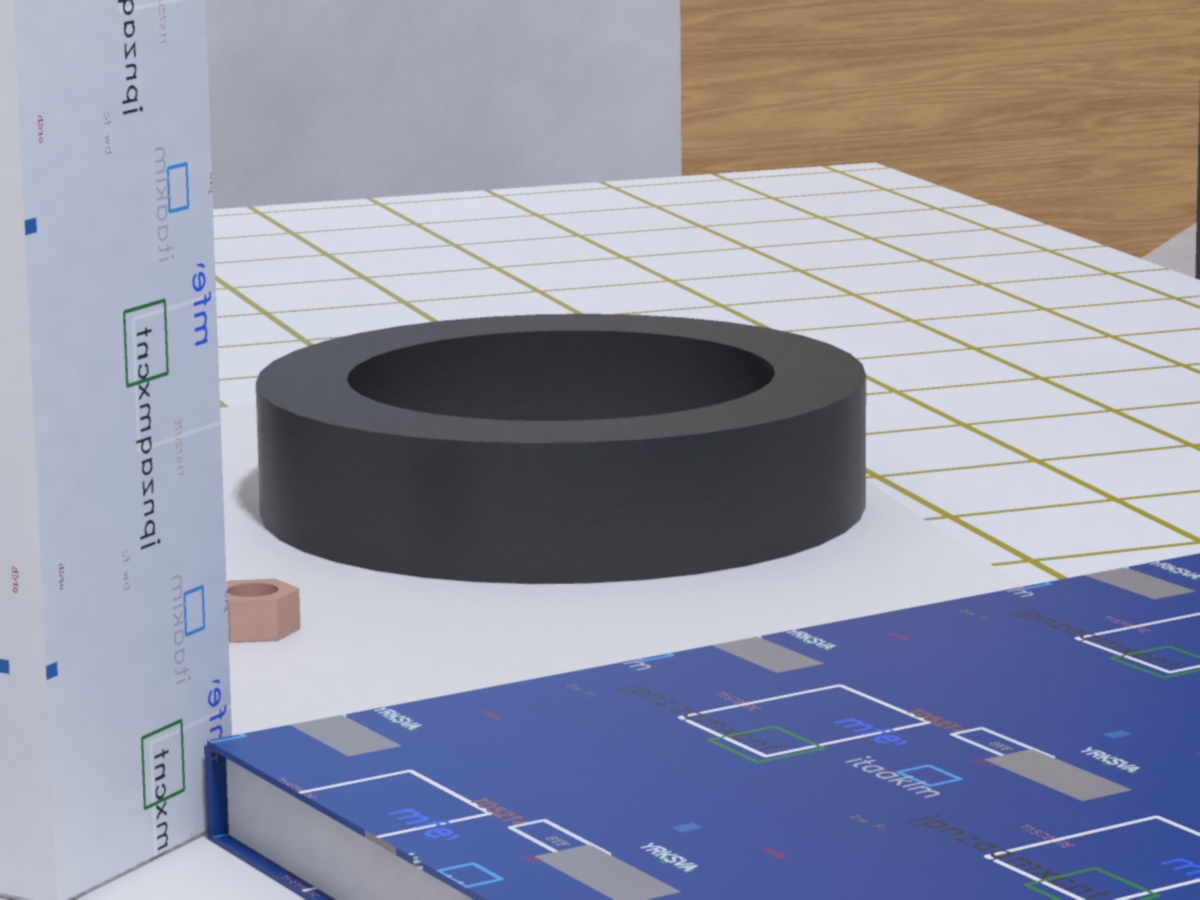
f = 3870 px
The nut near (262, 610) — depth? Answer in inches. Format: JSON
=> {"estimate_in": 23.9}
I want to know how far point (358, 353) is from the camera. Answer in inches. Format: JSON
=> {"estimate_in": 27.8}
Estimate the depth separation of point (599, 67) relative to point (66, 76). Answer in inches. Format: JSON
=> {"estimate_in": 30.1}
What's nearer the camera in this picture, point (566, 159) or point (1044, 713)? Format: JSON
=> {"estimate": "point (1044, 713)"}
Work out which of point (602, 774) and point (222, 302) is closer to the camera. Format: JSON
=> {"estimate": "point (602, 774)"}
